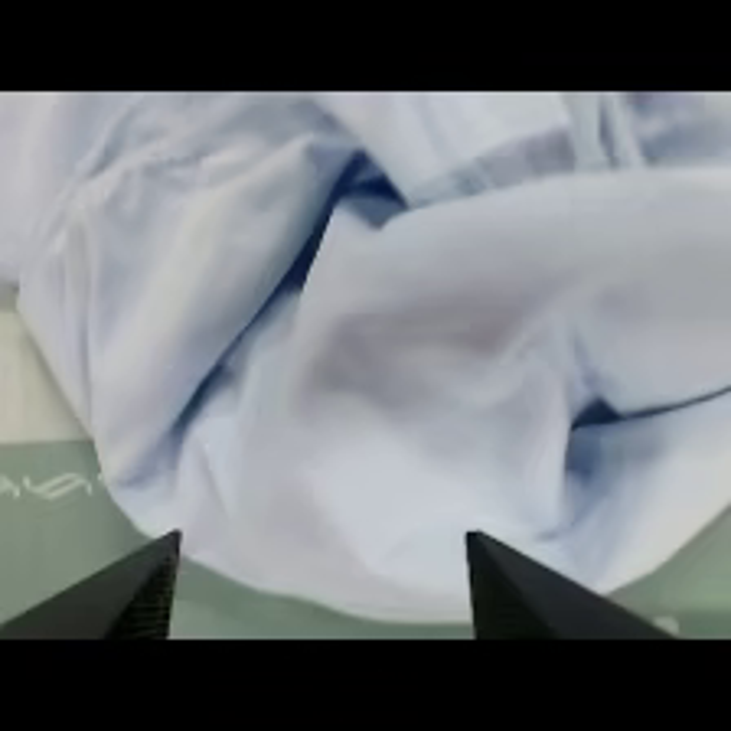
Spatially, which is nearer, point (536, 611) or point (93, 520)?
point (536, 611)

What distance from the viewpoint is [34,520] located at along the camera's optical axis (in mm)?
345

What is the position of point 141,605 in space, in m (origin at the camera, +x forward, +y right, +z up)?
(0.162, -0.038, -0.043)

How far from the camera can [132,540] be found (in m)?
0.339

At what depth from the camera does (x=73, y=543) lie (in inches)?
13.51

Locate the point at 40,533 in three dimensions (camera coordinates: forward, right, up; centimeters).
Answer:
(34.5, -12.7, -5.9)

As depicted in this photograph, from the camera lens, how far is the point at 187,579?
337 millimetres

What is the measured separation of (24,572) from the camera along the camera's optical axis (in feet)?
1.136

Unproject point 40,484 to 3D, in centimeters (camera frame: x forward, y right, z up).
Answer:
(34.5, -12.8, -3.6)

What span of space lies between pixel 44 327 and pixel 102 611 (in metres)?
0.223

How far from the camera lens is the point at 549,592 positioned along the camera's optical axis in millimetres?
153

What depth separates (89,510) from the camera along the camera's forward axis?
34.2 cm

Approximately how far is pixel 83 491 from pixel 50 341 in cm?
7.0

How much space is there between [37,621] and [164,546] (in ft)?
0.152

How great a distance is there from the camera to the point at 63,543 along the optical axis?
0.344 metres

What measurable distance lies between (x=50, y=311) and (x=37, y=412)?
47 millimetres

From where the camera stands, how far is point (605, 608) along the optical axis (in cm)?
14.5

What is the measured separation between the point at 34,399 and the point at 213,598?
0.123 metres

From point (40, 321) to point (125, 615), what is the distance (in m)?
0.219
